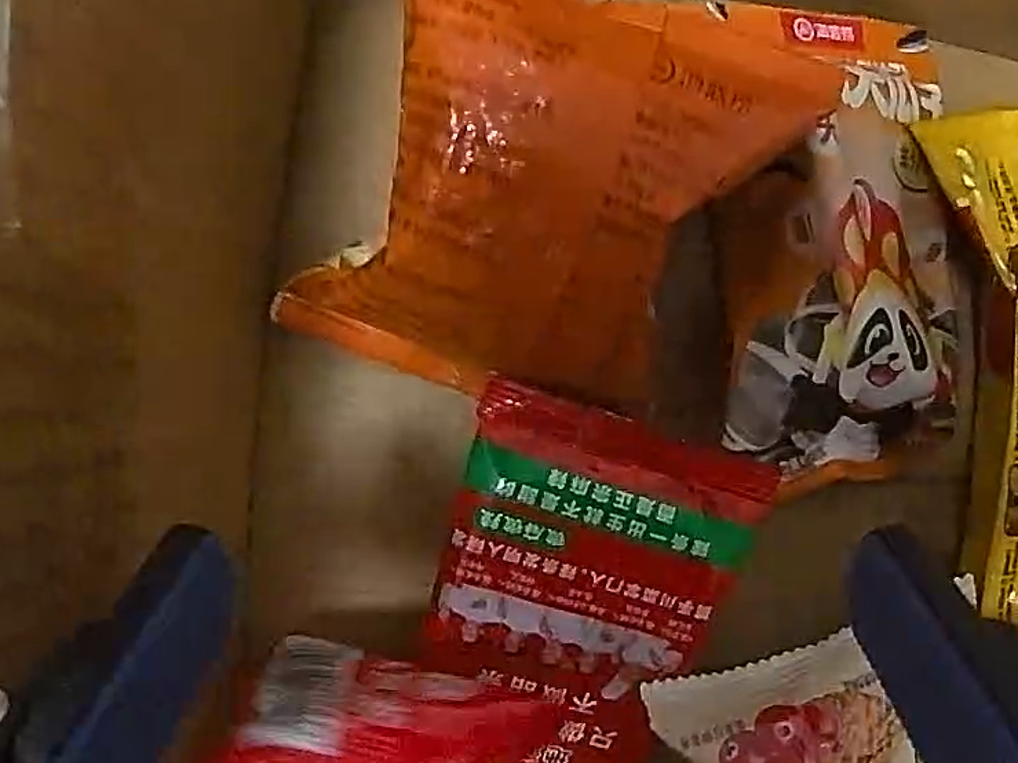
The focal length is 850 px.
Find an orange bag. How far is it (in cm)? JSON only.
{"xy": [565, 127], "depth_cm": 13.8}
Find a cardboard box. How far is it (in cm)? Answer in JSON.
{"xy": [182, 102], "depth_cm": 12.7}
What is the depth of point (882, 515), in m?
0.19
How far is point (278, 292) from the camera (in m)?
0.17
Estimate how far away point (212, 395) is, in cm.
15.1
